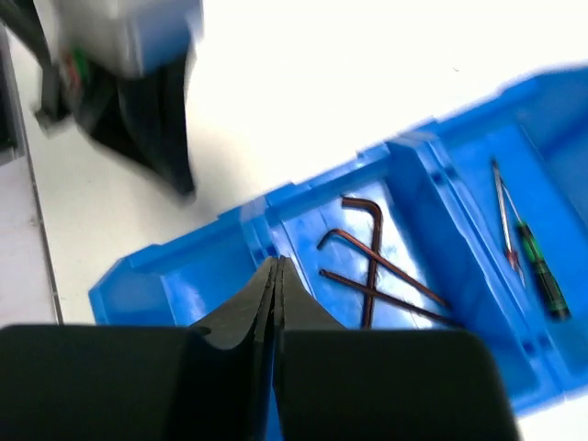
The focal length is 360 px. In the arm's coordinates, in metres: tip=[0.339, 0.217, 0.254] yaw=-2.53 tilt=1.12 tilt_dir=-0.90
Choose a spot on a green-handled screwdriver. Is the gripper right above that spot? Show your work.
Green-handled screwdriver: at (552, 296)
Where the gripper would land: (317, 292)
Error right in the picture ≈ 0.221 m
Error up in the picture ≈ -0.005 m
Picture right, in the arm's axes = (cos(yaw), sin(yaw)) = (cos(-2.53), sin(-2.53)) = (-0.819, -0.574)
Picture up, in the arm's axes = (-sin(yaw), cos(yaw)) = (0.574, -0.819)
Move = error right × picture right + error up × picture up = 0.221 × (-0.819, -0.574) + (-0.005) × (0.574, -0.819) = (-0.184, -0.123) m
Goal = tip + move = (0.339, 0.217) + (-0.184, -0.123) = (0.155, 0.094) m
Length of the move = √((-0.184)² + (-0.123)²) = 0.221 m
Lined up (within 0.02 m)? 0.221 ≥ 0.02, so no
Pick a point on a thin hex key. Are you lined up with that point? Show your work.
Thin hex key: at (335, 231)
Where the gripper would land: (317, 292)
Error right in the picture ≈ 0.020 m
Error up in the picture ≈ 0.064 m
Picture right, in the arm's axes = (cos(yaw), sin(yaw)) = (cos(-2.53), sin(-2.53)) = (-0.819, -0.574)
Picture up, in the arm's axes = (-sin(yaw), cos(yaw)) = (0.574, -0.819)
Move = error right × picture right + error up × picture up = 0.020 × (-0.819, -0.574) + 0.064 × (0.574, -0.819) = (0.020, -0.064) m
Goal = tip + move = (0.339, 0.217) + (0.020, -0.064) = (0.359, 0.153) m
Length of the move = √(0.020² + (-0.064)²) = 0.067 m
Lined up (within 0.02 m)? 0.067 ≥ 0.02, so no
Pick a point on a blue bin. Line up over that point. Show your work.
Blue bin: at (427, 176)
Where the gripper would land: (317, 292)
Error right in the picture ≈ 0.096 m
Error up in the picture ≈ 0.086 m
Picture right, in the arm's axes = (cos(yaw), sin(yaw)) = (cos(-2.53), sin(-2.53)) = (-0.819, -0.574)
Picture up, in the arm's axes = (-sin(yaw), cos(yaw)) = (0.574, -0.819)
Move = error right × picture right + error up × picture up = 0.096 × (-0.819, -0.574) + 0.086 × (0.574, -0.819) = (-0.029, -0.126) m
Goal = tip + move = (0.339, 0.217) + (-0.029, -0.126) = (0.310, 0.091) m
Length of the move = √((-0.029)² + (-0.126)²) = 0.129 m
Lined up already (within 0.02 m)? 0.129 ≥ 0.02, so no
